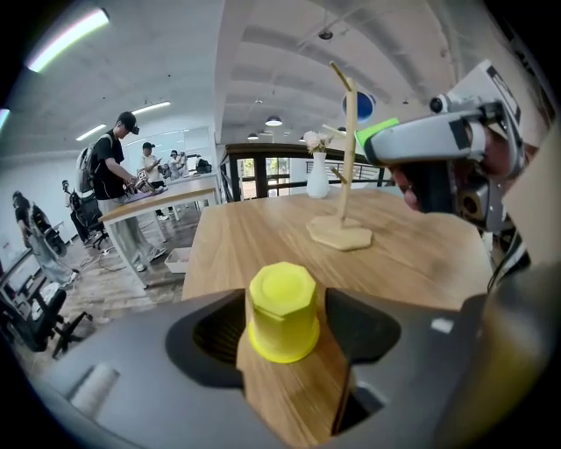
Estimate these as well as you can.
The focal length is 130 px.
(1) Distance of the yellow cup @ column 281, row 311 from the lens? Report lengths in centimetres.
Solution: 7.3 centimeters.
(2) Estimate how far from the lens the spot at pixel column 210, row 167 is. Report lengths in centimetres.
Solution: 381.0 centimeters.
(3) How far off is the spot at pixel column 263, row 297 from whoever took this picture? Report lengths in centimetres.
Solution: 8.0 centimeters.
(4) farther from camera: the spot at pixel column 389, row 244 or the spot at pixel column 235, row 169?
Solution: The spot at pixel column 235, row 169.
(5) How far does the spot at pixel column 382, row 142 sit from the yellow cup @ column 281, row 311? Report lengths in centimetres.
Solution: 13.1 centimeters.
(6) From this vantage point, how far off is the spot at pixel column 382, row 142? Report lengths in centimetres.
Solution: 7.1 centimeters.
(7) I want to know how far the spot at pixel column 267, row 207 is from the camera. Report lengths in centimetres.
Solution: 49.1 centimeters.
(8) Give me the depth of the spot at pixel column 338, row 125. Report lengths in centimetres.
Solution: 549.1 centimeters.
